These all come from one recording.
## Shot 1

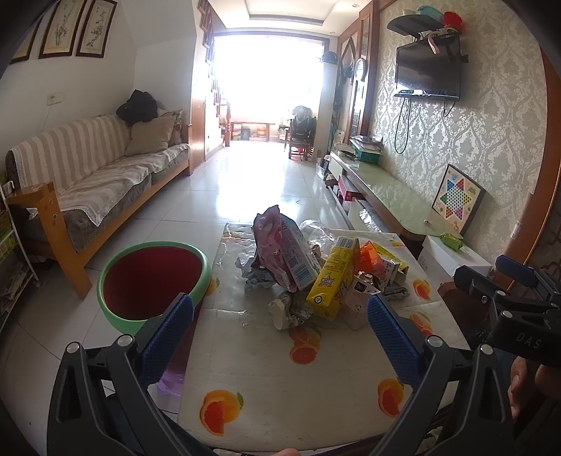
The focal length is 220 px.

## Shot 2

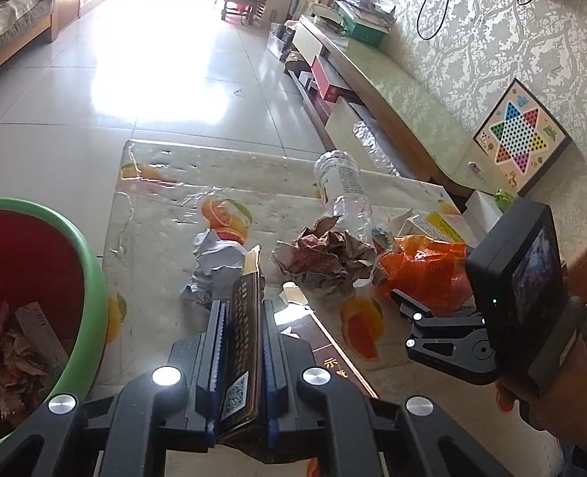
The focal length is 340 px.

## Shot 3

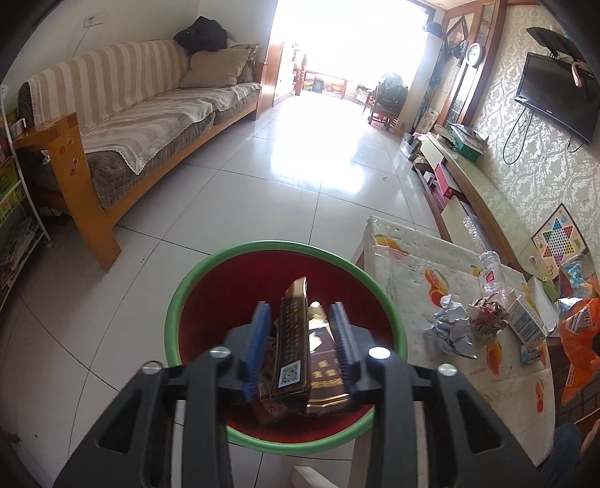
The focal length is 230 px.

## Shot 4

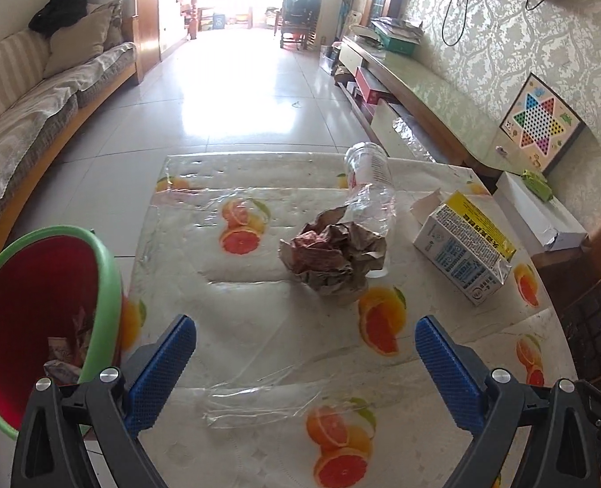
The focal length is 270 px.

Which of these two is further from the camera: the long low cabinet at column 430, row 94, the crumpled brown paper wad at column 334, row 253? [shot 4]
The long low cabinet

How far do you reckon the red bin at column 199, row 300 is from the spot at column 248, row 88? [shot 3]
1.812m

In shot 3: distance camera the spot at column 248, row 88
1.430m

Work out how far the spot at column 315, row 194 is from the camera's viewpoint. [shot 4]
0.333m

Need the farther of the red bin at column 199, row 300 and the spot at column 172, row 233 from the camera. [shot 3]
The spot at column 172, row 233

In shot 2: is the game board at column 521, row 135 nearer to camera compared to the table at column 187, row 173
No

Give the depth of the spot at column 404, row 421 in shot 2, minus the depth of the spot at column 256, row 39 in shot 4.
-2.640m

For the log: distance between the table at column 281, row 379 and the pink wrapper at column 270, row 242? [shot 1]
0.214m

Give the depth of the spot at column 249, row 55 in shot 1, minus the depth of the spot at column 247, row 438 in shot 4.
2.970m

